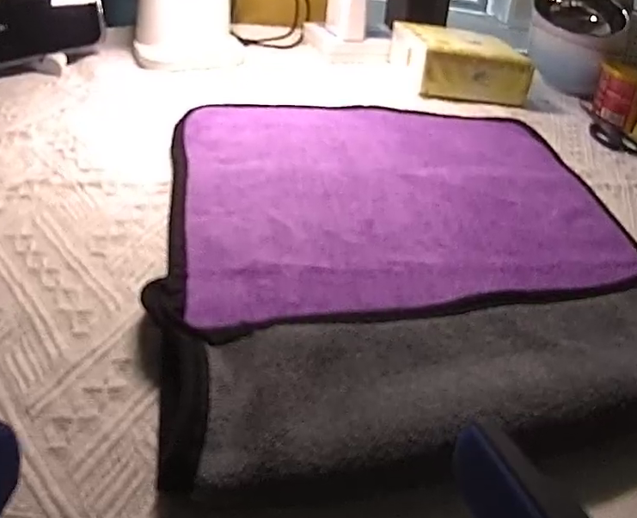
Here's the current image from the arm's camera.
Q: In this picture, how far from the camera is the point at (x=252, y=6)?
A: Depth: 54.3 cm.
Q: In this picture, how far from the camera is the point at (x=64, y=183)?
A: Depth: 28.6 cm.
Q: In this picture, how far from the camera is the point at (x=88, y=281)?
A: Depth: 22.7 cm.
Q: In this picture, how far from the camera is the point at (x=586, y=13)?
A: Depth: 53.4 cm.
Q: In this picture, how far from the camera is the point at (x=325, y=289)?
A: Depth: 24.1 cm.
